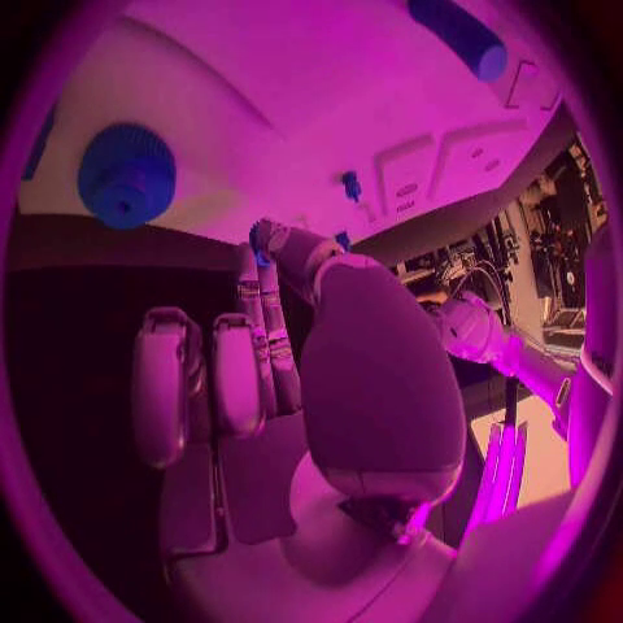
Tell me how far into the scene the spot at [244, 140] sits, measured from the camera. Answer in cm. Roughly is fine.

about 8cm

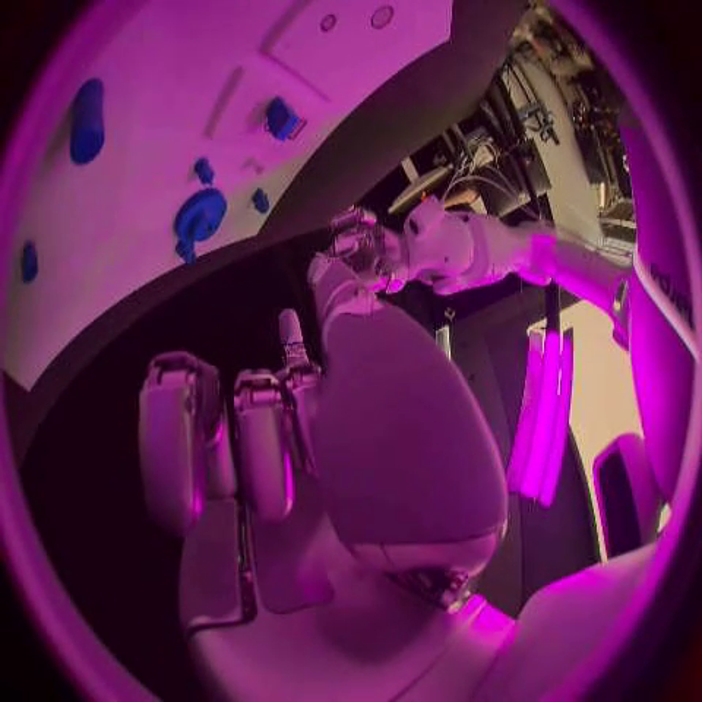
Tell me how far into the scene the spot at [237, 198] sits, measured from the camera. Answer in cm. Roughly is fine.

about 20cm

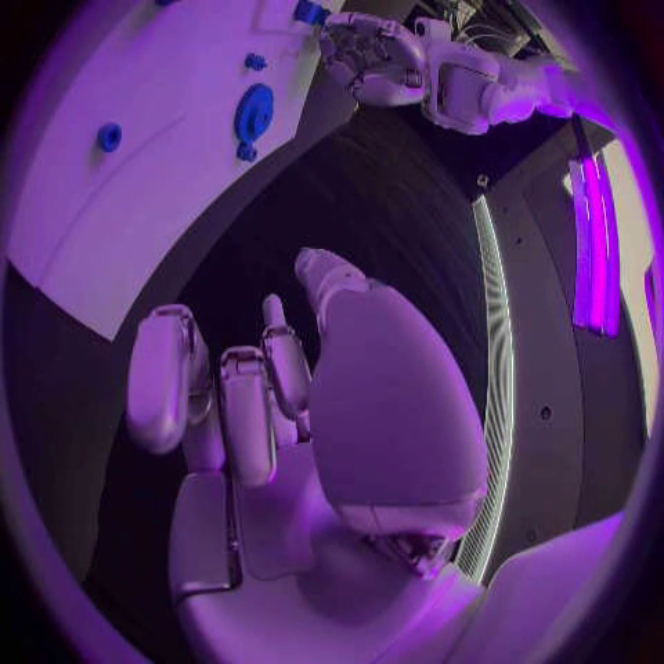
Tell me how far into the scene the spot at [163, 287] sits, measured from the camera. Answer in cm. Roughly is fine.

about 19cm

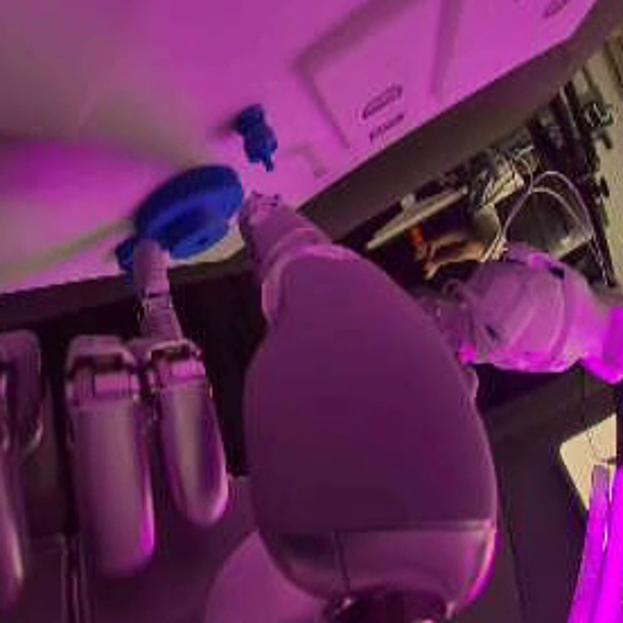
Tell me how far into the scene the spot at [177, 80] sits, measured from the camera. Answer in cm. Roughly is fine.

about 8cm

